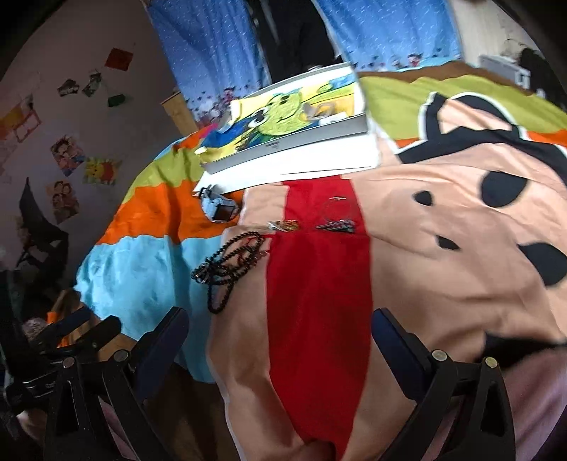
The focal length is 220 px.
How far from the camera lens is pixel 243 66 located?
872 mm

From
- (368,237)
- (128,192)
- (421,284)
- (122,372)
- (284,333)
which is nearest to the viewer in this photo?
(122,372)

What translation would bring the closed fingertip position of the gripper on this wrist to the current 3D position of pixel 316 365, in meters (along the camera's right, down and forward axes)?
(0.031, 0.066, 0.040)

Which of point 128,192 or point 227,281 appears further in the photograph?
point 128,192

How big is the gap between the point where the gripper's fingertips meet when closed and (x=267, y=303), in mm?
88

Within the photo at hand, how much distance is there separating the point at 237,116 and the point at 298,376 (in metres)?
0.59

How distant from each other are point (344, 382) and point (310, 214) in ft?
0.75

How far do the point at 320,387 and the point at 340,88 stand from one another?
1.671 feet

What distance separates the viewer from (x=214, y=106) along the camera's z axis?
115.0 centimetres

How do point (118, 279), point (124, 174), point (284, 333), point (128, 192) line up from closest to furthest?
1. point (284, 333)
2. point (118, 279)
3. point (128, 192)
4. point (124, 174)

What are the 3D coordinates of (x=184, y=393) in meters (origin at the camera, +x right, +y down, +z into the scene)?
(-0.106, 0.163, 0.186)

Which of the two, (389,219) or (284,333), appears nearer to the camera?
(284,333)

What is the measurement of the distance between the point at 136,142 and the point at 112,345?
7.722 feet

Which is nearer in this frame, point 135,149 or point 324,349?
point 324,349

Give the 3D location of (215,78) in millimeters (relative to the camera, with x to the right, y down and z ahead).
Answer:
(-382, -1008, 970)

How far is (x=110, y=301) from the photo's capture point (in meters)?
0.31

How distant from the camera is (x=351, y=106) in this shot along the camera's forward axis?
12.71 inches

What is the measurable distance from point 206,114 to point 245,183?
1175 millimetres

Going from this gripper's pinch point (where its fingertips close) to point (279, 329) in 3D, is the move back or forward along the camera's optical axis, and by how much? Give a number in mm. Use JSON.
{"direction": "forward", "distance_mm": 69}

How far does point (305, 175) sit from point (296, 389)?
0.993 feet

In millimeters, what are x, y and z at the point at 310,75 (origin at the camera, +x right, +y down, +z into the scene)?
(73, -411, 397)

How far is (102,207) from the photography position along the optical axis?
5.061 feet

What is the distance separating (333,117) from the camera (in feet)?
0.91

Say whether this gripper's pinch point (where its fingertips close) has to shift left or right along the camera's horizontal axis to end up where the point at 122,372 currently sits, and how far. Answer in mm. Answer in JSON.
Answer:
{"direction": "left", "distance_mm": 57}

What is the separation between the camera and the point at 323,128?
11.73 inches

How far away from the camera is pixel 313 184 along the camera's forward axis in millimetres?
328

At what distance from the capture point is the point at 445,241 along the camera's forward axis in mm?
170
